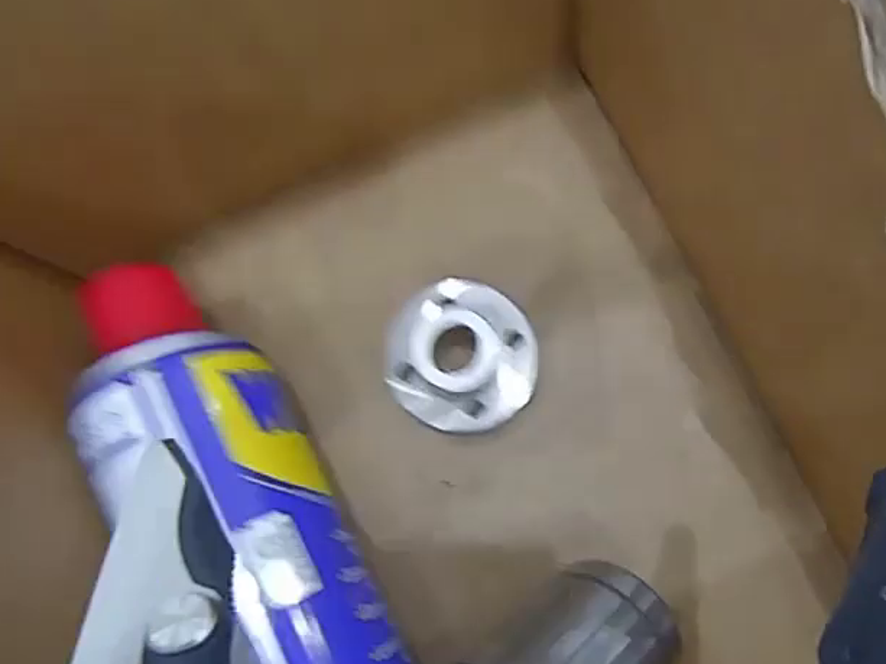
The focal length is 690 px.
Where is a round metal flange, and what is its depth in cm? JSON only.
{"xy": [460, 345], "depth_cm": 26.3}
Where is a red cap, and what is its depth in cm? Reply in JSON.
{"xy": [132, 303], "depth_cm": 22.3}
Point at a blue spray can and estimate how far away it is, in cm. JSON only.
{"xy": [324, 643], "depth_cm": 19.4}
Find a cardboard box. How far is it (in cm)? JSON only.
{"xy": [857, 58], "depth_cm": 12.1}
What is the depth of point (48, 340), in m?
0.231
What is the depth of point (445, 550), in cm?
25.5
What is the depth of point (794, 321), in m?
0.200
